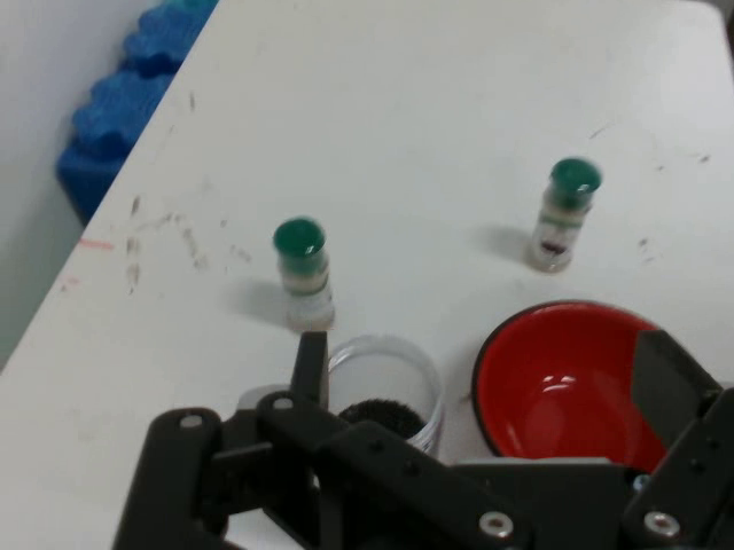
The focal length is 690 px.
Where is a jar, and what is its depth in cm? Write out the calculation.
Position in the image: (575, 177)
Edges: (542, 207), (583, 221)
Size in the image = √((583 − 542)² + (221 − 207)²) = 43 px
Actual size ≈ 3.2 cm
Distance from the camera = focal length × actual size ÷ size in the image = 690 × 3.2 ÷ 43 = 51.3 cm
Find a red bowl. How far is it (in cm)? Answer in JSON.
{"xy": [552, 380], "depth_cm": 50.3}
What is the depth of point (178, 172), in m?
0.66
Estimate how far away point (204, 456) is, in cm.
12.1
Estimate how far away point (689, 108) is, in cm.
70.6
